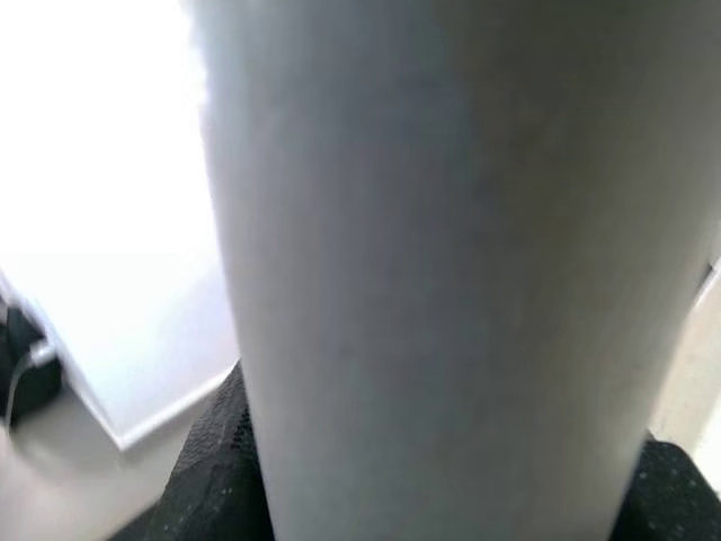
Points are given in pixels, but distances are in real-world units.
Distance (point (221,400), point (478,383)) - 1.6 in.
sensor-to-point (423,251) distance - 1.8 in.
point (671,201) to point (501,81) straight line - 0.9 in.
